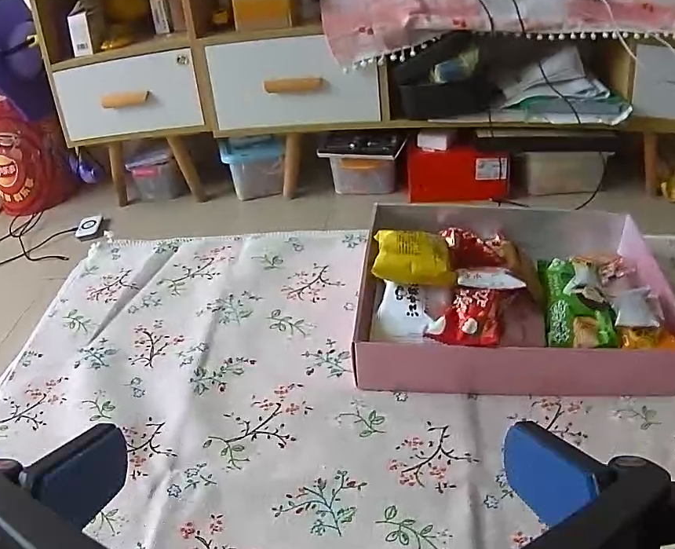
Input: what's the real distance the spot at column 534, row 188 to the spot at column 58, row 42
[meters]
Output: 1.132 meters or so.
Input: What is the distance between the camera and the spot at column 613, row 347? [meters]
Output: 0.379 meters or so.
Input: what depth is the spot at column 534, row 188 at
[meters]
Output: 1.247 meters, roughly.
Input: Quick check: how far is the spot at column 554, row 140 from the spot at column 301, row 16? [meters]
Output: That's roughly 0.591 meters.
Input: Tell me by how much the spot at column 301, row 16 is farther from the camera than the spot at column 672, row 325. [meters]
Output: The gap is 0.747 meters.
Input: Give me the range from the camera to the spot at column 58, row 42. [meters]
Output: About 1.160 meters.
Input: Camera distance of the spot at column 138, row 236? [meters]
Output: Looks like 1.264 meters.
